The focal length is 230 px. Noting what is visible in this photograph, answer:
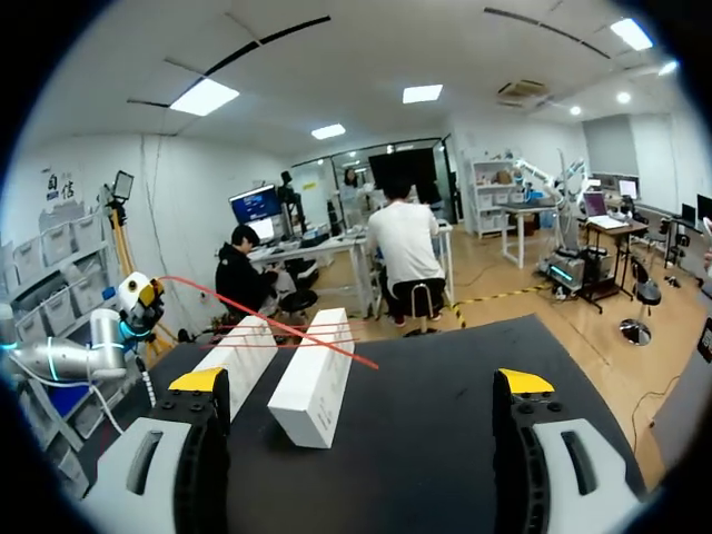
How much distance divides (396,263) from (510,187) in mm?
3878

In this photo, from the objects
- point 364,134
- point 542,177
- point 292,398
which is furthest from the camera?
point 364,134

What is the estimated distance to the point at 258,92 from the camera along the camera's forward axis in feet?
6.43

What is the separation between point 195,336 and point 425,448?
9.501ft

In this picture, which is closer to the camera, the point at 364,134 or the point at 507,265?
the point at 507,265

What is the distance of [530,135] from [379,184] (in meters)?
3.99

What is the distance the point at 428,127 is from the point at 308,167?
322.2cm

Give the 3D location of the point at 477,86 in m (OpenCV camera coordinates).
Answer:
(1.717, -2.749, 2.328)

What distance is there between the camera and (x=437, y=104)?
318.0 cm

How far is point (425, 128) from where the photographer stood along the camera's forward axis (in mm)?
4738

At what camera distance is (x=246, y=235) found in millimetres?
1704

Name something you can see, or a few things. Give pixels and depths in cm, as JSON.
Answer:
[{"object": "blocks", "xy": [317, 385], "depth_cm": 30.5}]

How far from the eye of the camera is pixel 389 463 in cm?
25.1

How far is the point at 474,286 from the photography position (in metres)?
2.36

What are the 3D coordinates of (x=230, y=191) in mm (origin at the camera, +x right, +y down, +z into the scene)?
(-2197, -1345, 3338)

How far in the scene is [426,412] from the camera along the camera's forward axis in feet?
1.08

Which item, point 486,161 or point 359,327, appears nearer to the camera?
point 359,327

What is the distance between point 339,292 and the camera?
2668 mm
